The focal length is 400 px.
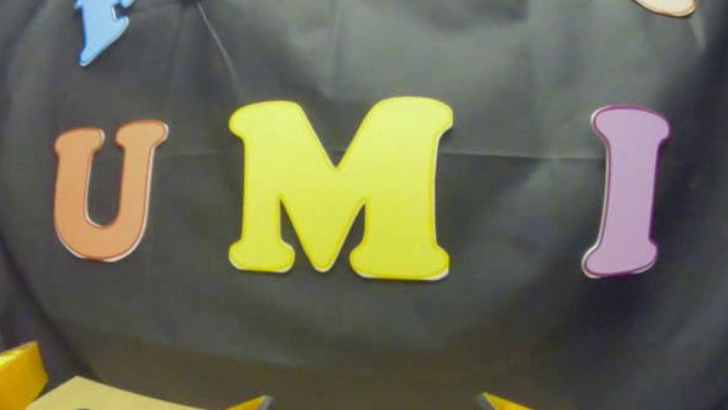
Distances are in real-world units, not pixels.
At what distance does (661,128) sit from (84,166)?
1056mm

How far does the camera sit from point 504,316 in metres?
0.545

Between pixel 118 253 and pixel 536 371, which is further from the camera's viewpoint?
pixel 118 253

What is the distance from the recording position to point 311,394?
0.592m

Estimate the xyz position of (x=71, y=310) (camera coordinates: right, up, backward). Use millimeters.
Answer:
(-612, -231, -608)

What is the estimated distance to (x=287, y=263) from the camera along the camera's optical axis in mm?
589

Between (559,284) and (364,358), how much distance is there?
0.334 meters

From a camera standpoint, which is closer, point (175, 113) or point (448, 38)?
point (448, 38)

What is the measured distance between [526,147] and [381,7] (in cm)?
35.9

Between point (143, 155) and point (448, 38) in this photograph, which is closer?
point (448, 38)

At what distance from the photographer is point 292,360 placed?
22.97 inches

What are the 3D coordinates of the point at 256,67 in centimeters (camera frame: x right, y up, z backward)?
(-18.3, 26.8, -60.9)

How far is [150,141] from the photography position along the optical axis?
0.627 m

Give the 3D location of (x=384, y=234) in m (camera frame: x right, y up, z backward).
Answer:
(0.030, -0.049, -0.570)

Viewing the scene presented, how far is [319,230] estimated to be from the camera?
1.914 feet

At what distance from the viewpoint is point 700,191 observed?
483 mm

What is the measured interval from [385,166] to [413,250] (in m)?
0.146

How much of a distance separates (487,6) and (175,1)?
607 mm

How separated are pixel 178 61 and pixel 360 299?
593 millimetres

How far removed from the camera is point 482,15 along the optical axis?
565mm

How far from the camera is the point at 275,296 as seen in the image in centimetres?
58.8
